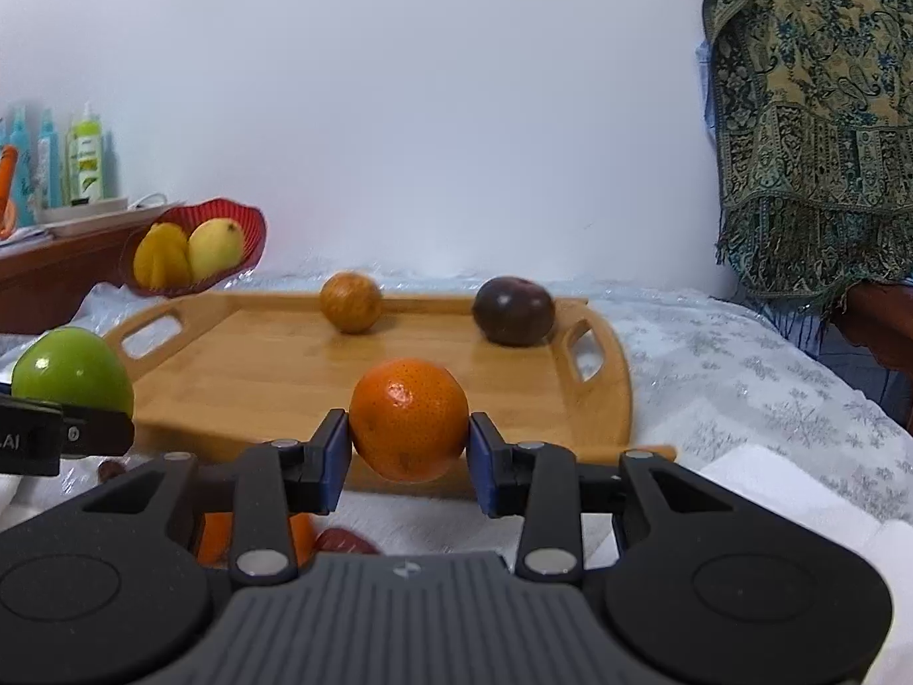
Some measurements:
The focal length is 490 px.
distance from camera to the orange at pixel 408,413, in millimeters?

128 mm from the camera.

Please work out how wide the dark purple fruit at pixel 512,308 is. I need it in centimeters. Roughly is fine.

Approximately 6 cm.

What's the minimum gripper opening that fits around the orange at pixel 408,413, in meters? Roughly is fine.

Somewhere near 0.03 m.

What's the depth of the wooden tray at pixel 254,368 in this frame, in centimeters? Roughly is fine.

Estimated at 35 cm.

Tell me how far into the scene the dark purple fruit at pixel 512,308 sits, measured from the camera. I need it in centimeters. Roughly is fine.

That's 36 cm.

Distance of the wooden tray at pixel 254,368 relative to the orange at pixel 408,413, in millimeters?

Looks like 248 mm.

